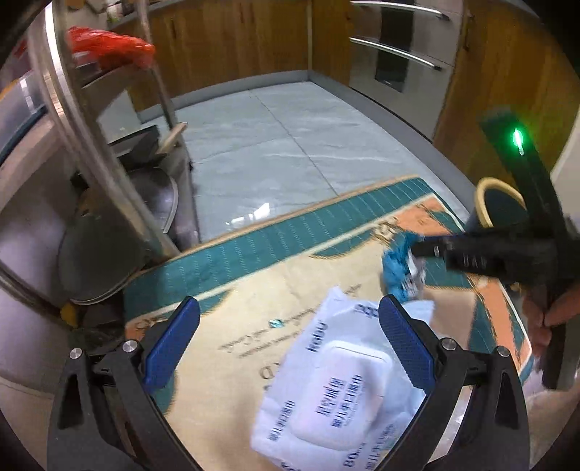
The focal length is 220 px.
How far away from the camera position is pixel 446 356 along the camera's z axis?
55 millimetres

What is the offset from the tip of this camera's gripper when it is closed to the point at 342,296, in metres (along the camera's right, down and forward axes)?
(0.049, 0.018, 0.062)

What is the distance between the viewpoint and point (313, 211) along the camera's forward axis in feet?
0.99

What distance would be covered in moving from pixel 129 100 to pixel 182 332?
5.100ft

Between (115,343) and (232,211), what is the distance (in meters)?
0.47

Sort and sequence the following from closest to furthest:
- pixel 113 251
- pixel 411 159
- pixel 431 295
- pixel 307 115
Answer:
pixel 431 295, pixel 113 251, pixel 411 159, pixel 307 115

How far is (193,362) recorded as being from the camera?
0.641ft

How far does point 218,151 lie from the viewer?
80.3cm

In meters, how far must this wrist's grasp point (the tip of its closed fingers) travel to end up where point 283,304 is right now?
0.11

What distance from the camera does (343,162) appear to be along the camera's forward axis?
0.73 m

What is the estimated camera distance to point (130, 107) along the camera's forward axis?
0.94 m

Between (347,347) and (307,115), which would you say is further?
(307,115)

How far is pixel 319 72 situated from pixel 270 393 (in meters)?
1.58

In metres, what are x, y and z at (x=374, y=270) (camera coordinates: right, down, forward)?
(0.104, 0.039, 0.253)

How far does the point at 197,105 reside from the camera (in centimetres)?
114.6

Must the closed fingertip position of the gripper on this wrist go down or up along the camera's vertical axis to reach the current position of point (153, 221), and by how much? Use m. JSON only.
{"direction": "up", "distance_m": 0.054}

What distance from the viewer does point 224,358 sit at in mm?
200

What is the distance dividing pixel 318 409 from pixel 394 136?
1.02 metres

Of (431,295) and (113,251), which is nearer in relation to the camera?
(431,295)

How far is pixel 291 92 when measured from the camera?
1.16m

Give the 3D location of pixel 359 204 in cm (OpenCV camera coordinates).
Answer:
(10.3, -4.8, 30.7)

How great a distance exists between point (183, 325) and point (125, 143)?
64.0 cm

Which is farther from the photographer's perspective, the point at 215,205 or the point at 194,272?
the point at 215,205

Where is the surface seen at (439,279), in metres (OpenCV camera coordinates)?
(0.197, 0.054, 0.237)

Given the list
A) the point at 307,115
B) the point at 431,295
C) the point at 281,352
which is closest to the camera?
the point at 281,352

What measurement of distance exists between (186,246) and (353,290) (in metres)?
0.34

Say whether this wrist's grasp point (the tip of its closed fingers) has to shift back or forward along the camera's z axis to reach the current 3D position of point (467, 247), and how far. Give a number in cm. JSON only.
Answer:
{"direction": "back", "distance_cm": 1.8}
